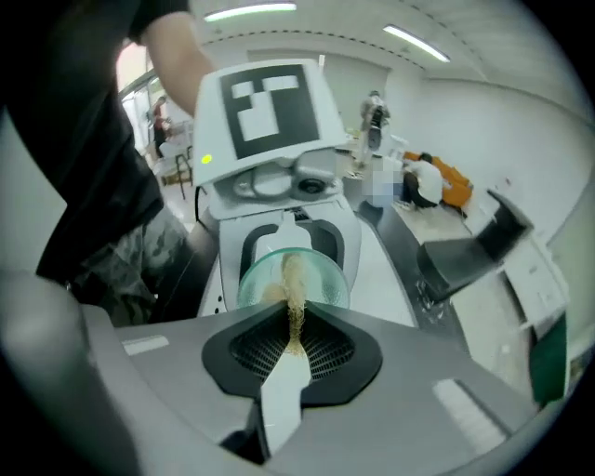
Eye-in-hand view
i need the depth for the spot at pixel (185, 284) Answer: About 0.185 m
What depth would a depth sensor at the camera report for the spot at pixel (264, 222)? Answer: About 0.119 m
How far into the scene is the spot at pixel (380, 199), counting from the camera? Answer: About 0.304 m
